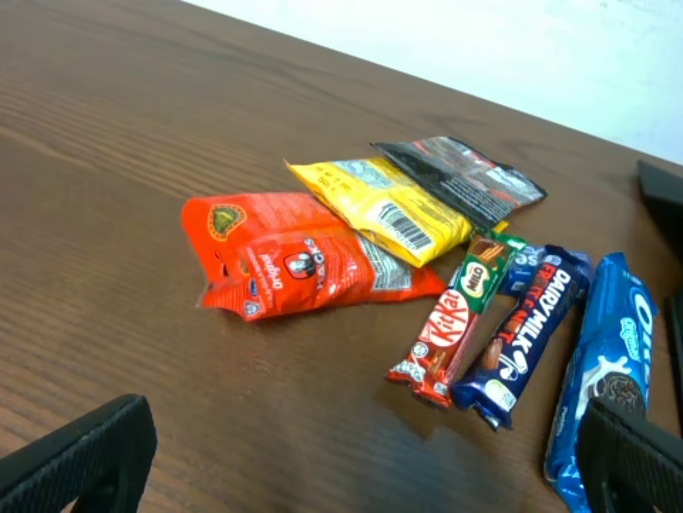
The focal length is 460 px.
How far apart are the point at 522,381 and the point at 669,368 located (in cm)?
13.6

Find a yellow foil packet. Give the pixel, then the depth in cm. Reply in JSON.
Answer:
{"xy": [387, 207], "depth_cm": 28.6}

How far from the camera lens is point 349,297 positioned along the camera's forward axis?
0.911 ft

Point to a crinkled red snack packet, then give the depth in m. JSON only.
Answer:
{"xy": [288, 257], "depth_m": 0.258}

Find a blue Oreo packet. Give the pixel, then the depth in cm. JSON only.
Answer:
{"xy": [602, 378], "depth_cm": 23.9}

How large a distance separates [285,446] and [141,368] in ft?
0.279

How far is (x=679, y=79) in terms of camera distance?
0.514 m

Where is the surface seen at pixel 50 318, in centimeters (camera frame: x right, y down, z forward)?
(-15.6, 3.3, 25.3)

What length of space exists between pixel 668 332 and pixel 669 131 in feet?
1.118

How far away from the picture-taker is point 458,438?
0.806 feet

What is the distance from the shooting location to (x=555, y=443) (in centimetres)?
22.7

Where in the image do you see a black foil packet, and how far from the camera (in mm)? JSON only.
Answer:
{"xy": [464, 170], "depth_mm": 400}

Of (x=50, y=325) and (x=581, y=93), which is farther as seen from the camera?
(x=581, y=93)

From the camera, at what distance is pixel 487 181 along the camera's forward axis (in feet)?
1.301

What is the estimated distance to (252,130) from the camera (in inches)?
16.59

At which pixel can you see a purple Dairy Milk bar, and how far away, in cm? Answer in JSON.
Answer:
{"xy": [521, 335], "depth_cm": 26.8}

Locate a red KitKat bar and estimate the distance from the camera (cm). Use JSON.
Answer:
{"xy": [451, 321], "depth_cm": 26.9}

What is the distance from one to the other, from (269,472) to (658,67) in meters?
0.591

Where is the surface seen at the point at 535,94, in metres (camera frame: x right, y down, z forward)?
(0.244, -0.203, 0.568)

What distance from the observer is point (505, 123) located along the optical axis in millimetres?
533

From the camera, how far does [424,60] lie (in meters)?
0.583

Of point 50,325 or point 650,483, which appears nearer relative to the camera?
point 650,483

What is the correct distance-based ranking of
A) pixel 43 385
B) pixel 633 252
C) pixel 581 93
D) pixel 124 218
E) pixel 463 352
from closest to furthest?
pixel 43 385
pixel 463 352
pixel 124 218
pixel 633 252
pixel 581 93
